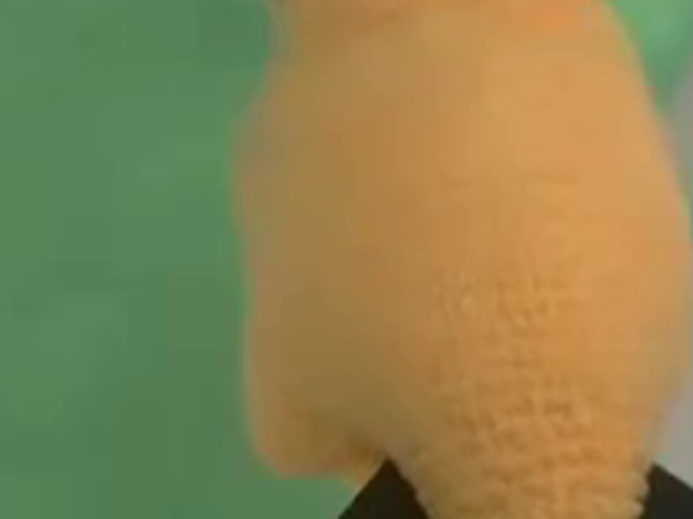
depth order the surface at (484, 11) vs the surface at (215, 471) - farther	the surface at (215, 471)
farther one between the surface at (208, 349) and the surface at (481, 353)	the surface at (208, 349)
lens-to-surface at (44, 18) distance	22.9 centimetres
